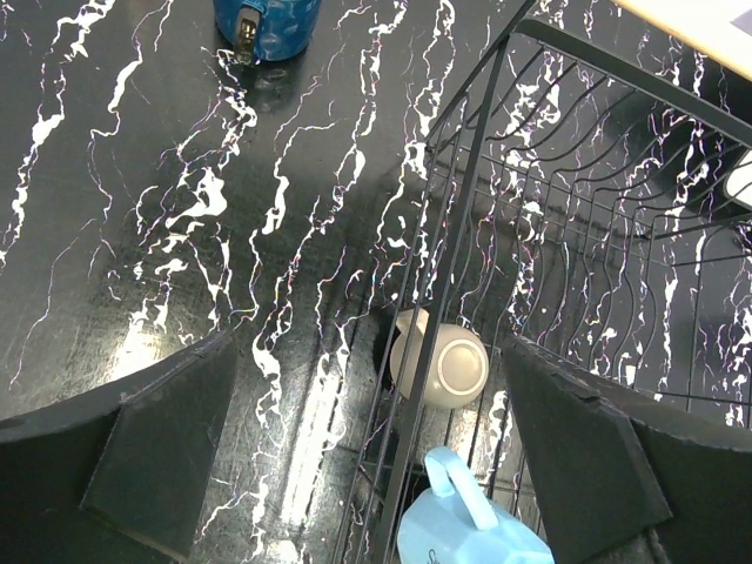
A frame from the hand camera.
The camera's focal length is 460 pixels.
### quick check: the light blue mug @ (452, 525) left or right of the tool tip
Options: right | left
right

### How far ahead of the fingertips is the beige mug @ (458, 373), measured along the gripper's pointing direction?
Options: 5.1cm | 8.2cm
8.2cm

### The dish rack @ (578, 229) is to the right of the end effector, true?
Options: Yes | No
Yes

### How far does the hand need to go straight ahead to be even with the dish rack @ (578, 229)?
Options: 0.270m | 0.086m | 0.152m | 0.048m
0.270m

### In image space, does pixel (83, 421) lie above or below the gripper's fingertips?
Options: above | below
below

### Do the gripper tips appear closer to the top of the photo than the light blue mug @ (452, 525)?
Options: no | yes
yes

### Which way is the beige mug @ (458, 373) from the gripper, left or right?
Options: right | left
right

